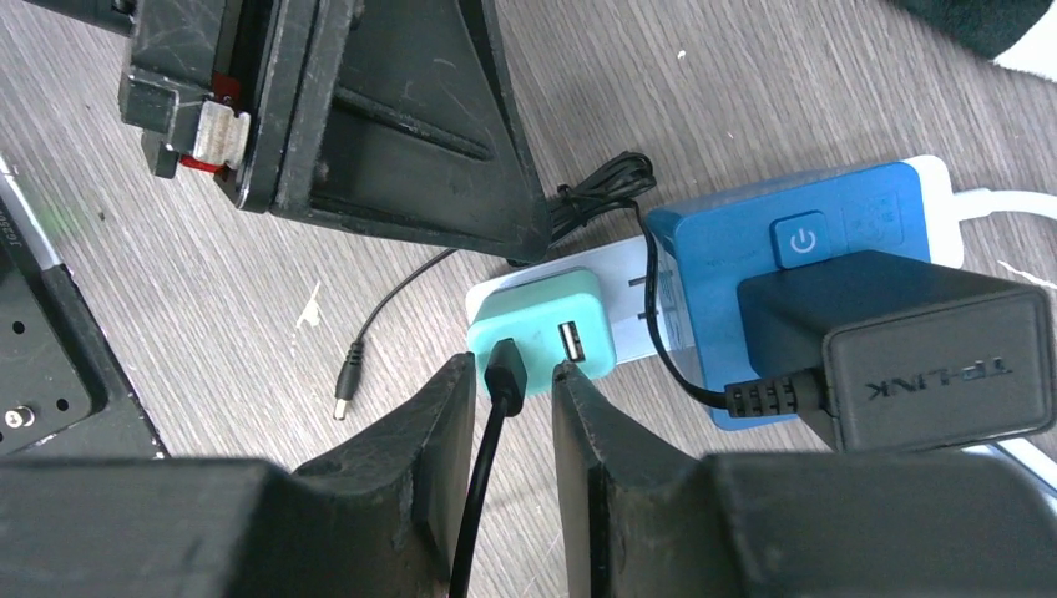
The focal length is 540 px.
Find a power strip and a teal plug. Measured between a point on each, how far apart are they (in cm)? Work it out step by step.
Power strip: pixel (900, 218), depth ≈ 12.7 cm
Teal plug: pixel (549, 312), depth ≈ 15.4 cm
Offset across the image ≈ 8.5 cm
Depth offset = 15.4 - 12.7 = 2.7 cm
Straight-line distance = √(offset across the image² + depth offset²) = √(8.5² + 2.7²) = 8.9 cm
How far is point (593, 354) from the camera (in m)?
0.154
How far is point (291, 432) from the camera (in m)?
0.250
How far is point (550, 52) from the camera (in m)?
0.213
